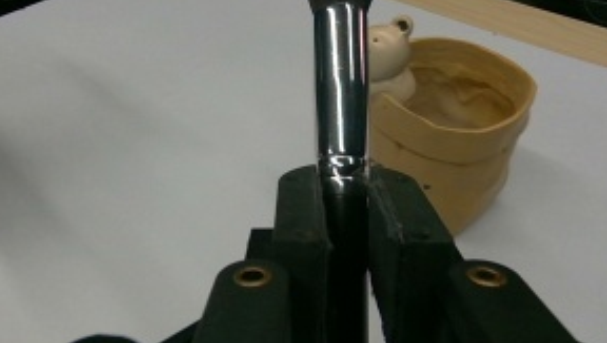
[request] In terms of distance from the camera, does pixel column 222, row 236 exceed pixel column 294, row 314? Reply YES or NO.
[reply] YES
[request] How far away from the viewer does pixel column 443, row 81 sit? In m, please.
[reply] 0.249 meters
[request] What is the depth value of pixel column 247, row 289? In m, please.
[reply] 0.065 meters
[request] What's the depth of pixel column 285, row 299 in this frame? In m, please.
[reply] 0.063 meters
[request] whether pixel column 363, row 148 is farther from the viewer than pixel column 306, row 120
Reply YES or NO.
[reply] NO
